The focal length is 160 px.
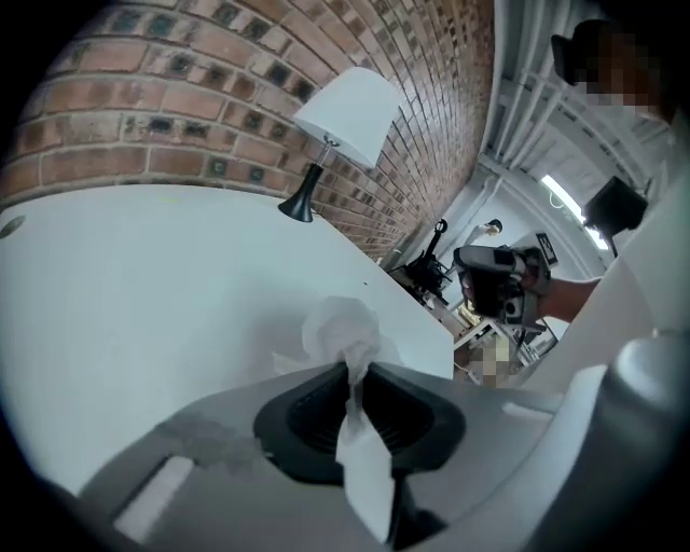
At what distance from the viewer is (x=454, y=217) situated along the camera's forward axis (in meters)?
2.524

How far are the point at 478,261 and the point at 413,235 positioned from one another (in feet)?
6.863

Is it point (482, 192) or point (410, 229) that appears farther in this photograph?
point (482, 192)

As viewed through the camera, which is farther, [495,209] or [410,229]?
[495,209]

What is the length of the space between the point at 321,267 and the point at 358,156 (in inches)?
10.11

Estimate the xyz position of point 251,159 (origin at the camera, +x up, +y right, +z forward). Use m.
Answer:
(0.293, -0.234, 0.303)

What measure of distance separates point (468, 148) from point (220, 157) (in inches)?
83.25

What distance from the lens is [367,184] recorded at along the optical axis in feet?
2.250

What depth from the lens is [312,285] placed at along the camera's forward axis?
0.743 feet

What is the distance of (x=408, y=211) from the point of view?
1.311 m

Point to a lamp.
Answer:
[350,118]

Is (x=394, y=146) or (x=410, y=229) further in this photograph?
(x=410, y=229)

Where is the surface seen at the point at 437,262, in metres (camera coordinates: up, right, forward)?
(0.238, 1.129, 1.947)

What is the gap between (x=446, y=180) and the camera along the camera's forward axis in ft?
4.750

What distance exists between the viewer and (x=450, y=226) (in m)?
2.586

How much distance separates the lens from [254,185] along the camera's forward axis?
361mm

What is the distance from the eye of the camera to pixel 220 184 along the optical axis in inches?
11.53

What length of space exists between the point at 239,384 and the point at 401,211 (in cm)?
136.1
